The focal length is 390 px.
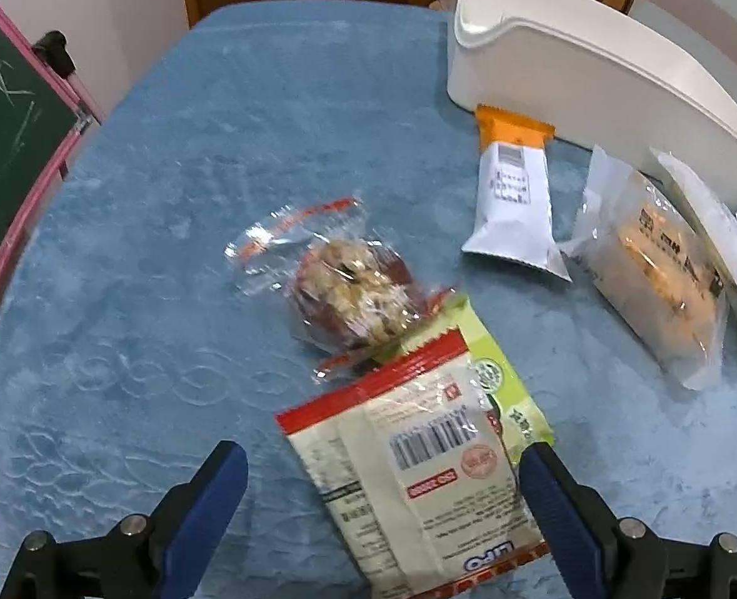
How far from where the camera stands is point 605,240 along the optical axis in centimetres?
15.0

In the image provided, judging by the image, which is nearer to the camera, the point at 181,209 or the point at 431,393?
the point at 431,393

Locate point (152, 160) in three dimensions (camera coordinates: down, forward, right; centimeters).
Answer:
(-9.2, 20.4, -13.6)

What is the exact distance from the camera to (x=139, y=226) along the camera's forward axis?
0.584 ft

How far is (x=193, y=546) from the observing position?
0.217 feet

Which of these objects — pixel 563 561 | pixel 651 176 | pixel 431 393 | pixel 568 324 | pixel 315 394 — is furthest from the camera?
pixel 651 176

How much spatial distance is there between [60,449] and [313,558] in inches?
4.80

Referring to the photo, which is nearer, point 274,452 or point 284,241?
point 274,452

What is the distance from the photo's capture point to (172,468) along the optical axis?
0.12 meters

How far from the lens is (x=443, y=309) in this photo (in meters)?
0.14

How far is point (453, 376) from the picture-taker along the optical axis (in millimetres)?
118

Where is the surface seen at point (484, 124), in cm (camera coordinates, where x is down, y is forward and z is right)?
(-11.5, 22.3, 7.3)

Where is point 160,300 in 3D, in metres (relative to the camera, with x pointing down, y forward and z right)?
(-0.002, 0.158, -0.095)

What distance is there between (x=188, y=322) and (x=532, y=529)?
0.510 feet

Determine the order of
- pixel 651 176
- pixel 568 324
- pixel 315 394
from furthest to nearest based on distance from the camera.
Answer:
pixel 651 176, pixel 568 324, pixel 315 394

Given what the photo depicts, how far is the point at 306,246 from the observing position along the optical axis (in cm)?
15.4

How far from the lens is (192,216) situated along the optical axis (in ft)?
0.60

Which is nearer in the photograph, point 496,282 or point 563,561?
point 563,561

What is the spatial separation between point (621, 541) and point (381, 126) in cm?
23.7

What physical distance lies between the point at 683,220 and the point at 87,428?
12.83 inches

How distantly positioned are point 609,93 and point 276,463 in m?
0.28

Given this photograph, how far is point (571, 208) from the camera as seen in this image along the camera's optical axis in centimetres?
20.3

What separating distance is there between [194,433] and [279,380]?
40mm
